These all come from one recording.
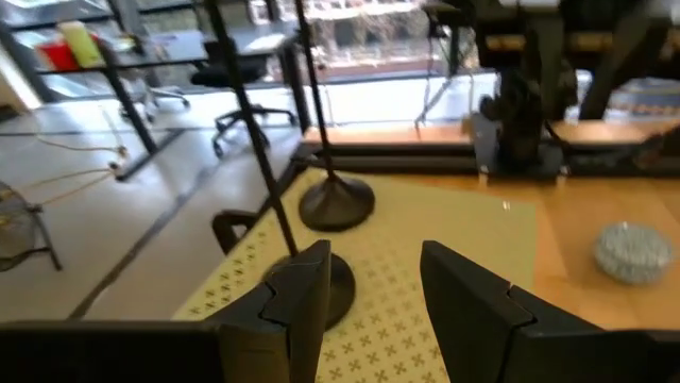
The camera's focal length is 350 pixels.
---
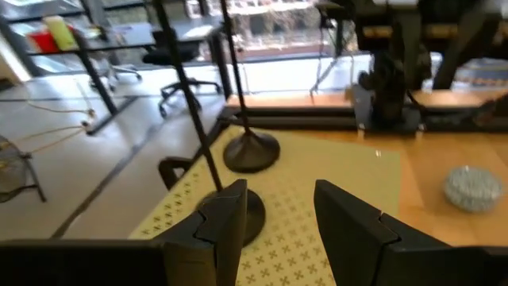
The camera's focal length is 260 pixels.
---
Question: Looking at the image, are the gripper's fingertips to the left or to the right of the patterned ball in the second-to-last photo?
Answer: left

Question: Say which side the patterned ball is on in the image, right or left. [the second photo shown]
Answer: right

